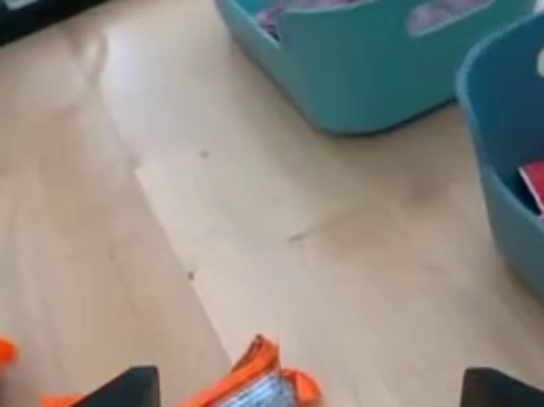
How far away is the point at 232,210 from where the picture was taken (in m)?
0.329

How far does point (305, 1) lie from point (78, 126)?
157 millimetres

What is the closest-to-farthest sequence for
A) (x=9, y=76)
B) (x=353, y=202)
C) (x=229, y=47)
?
(x=353, y=202)
(x=229, y=47)
(x=9, y=76)

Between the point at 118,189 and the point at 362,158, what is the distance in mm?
128

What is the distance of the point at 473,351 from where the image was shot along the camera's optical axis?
9.73 inches

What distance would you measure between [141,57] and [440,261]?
10.46 inches

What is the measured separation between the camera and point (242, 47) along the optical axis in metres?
0.427

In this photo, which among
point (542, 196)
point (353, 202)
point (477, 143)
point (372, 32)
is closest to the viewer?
point (477, 143)

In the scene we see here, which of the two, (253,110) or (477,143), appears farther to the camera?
(253,110)

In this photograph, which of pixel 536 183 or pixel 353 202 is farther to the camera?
pixel 353 202

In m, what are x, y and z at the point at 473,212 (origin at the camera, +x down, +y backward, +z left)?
(0.005, -0.297, -0.087)

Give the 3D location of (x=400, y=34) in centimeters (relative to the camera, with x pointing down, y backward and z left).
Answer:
(-7.2, -30.1, -5.5)

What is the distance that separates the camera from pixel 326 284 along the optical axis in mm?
284

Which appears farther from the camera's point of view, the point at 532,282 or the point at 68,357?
the point at 68,357

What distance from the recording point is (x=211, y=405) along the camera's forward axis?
0.748ft

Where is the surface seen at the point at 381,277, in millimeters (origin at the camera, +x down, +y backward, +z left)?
(31, -281, -45)

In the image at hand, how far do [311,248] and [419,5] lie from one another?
0.367 ft

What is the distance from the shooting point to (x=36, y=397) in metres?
0.270

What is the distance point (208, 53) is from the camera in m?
0.443

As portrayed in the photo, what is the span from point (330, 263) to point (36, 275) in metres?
0.143

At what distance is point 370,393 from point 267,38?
180 millimetres

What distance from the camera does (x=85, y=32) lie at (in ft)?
1.656

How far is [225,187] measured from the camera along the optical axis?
0.344 metres
